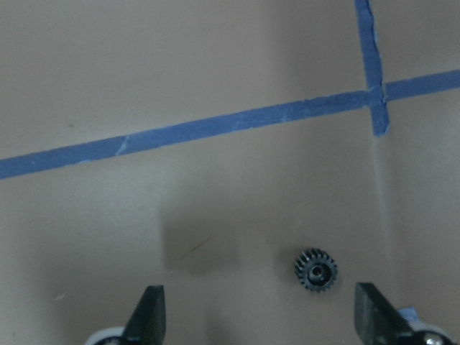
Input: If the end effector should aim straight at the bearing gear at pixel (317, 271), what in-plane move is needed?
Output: 35 mm right / 0 mm up.
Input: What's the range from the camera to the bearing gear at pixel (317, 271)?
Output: About 186 mm.
